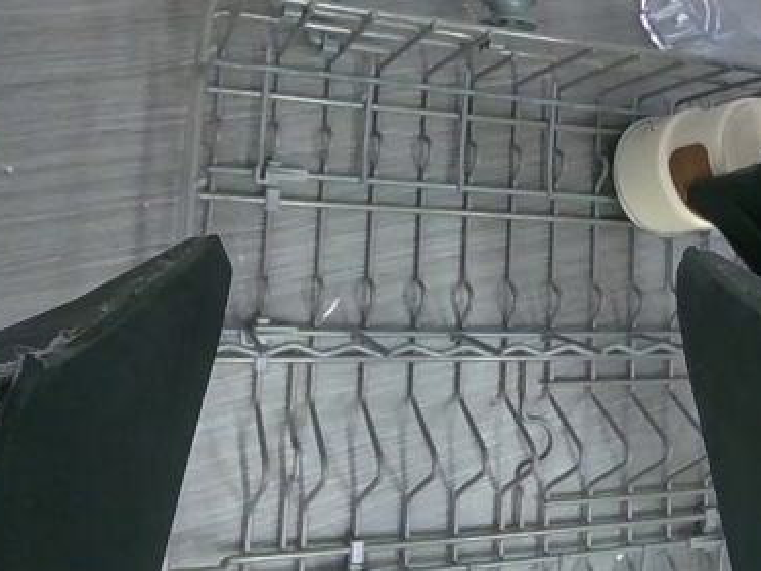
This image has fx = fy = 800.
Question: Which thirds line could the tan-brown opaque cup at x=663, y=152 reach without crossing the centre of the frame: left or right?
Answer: right

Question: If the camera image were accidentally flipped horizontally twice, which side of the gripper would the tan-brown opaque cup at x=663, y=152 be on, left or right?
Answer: right

